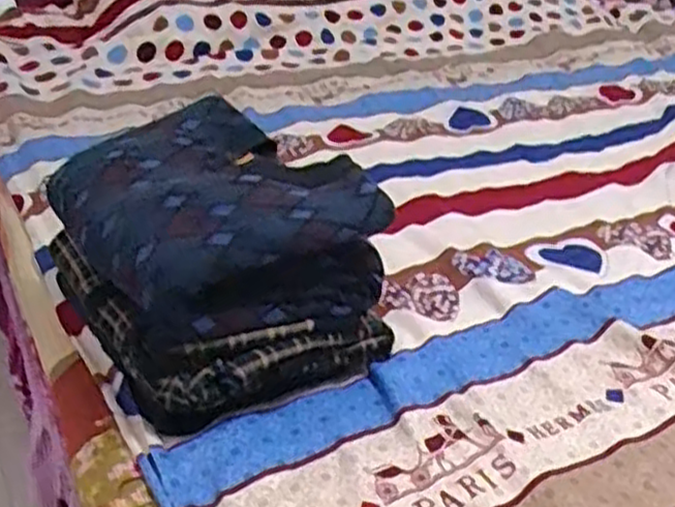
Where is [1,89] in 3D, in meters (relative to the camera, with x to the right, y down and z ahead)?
(-0.572, -0.279, 1.312)

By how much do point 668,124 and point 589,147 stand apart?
15.5 centimetres

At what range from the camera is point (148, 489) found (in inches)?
24.77

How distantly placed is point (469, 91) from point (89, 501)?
1.116 meters

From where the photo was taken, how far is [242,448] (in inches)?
25.74

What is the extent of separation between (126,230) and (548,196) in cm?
68.0

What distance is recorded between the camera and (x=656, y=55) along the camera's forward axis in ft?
5.979

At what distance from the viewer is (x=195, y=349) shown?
2.084ft

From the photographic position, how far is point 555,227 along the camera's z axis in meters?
1.042

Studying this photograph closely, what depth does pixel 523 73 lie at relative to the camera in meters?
1.631

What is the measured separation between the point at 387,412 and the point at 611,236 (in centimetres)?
46.7

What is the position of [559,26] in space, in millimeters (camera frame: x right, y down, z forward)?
(557, -568, 1930)

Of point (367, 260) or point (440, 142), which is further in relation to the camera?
point (440, 142)

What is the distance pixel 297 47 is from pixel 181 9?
0.887 ft

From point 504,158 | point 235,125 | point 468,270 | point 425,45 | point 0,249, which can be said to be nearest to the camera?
point 235,125

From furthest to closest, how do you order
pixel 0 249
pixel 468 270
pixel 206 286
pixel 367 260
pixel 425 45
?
pixel 425 45, pixel 0 249, pixel 468 270, pixel 367 260, pixel 206 286

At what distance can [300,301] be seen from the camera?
27.01 inches

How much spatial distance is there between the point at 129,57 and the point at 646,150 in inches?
38.80

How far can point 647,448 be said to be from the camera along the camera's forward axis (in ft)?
2.236

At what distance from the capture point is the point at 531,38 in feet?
6.258

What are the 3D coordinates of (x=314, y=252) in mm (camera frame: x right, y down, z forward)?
(-20, 0, 661)

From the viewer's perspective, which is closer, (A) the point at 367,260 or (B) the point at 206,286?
(B) the point at 206,286
